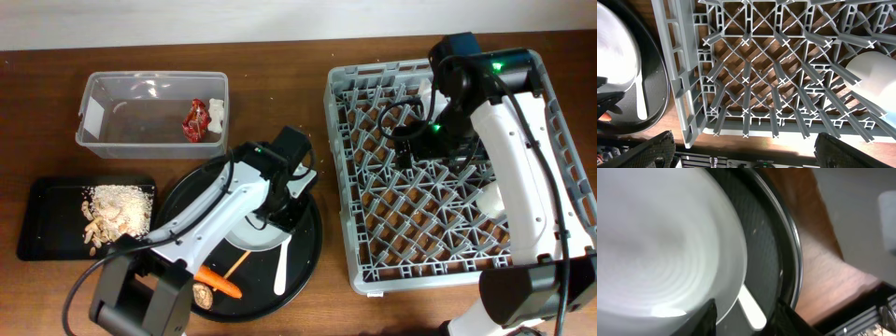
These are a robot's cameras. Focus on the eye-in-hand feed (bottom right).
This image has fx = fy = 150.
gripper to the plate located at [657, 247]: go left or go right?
left

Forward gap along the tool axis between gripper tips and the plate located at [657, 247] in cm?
5.5cm

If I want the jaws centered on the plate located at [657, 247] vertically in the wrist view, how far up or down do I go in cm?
1.5cm up

